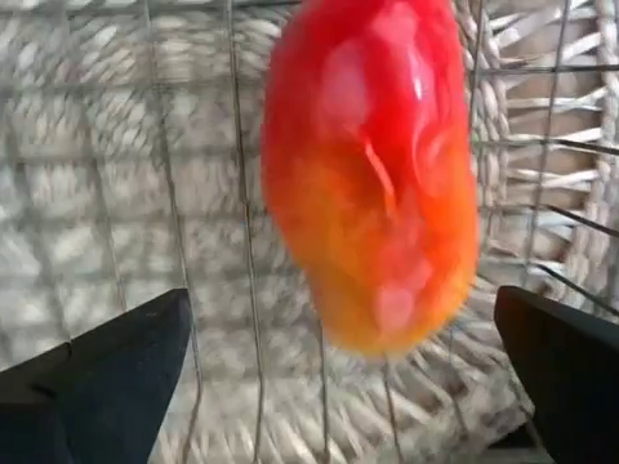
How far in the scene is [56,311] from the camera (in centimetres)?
18.3

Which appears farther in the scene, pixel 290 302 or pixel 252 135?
pixel 290 302

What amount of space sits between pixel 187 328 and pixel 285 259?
0.072 meters

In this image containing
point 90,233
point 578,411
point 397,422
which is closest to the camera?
point 578,411

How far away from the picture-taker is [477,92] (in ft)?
0.488

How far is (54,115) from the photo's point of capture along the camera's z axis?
15.7 centimetres

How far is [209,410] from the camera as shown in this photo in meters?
0.200

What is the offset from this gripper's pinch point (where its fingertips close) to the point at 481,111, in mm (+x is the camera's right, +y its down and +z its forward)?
(52, -63, 42)

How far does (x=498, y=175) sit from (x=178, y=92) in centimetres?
12.5

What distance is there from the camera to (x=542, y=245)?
6.81 inches

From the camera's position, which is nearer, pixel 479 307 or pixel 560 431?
pixel 560 431

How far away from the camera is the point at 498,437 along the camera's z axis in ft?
0.676

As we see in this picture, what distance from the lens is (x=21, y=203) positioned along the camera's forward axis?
0.558 ft

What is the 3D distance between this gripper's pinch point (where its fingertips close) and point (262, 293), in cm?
7.7

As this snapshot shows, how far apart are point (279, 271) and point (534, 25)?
0.425ft

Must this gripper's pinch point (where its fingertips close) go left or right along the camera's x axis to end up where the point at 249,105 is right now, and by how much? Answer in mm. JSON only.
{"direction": "left", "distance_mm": 33}

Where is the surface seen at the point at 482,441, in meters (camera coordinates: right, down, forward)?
(0.087, 0.105, 0.207)

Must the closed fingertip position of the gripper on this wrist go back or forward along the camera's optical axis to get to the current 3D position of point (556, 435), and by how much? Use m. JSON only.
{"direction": "back", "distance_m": 0.024}

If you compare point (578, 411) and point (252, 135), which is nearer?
point (578, 411)

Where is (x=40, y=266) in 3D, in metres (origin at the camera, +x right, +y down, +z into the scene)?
(-0.116, 0.015, 0.178)

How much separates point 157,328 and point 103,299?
11.2 centimetres

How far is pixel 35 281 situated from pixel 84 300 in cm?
2.2

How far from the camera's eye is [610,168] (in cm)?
16.2

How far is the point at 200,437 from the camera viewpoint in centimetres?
20.7

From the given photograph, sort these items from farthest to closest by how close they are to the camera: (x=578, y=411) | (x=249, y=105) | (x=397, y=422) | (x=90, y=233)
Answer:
(x=397, y=422), (x=90, y=233), (x=249, y=105), (x=578, y=411)

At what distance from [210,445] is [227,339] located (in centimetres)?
6.5

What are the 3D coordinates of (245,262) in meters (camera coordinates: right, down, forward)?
(-0.027, 0.013, 0.174)
